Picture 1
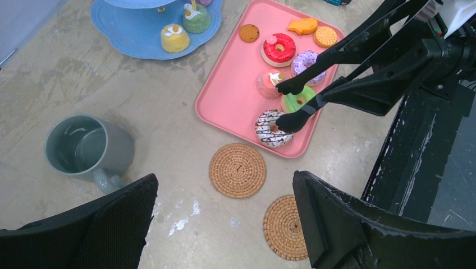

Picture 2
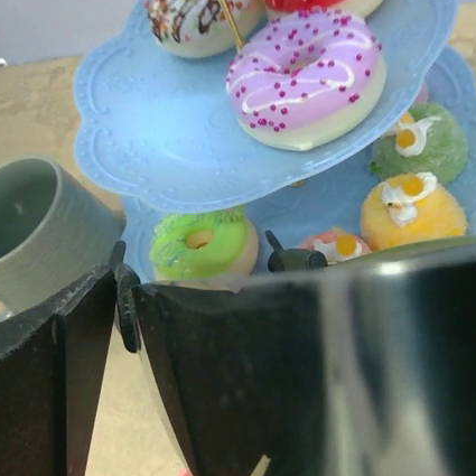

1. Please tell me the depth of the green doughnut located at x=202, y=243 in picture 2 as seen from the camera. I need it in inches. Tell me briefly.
I'd estimate 11.5 inches.
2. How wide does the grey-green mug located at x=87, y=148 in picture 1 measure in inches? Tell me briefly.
That'd be about 3.4 inches.
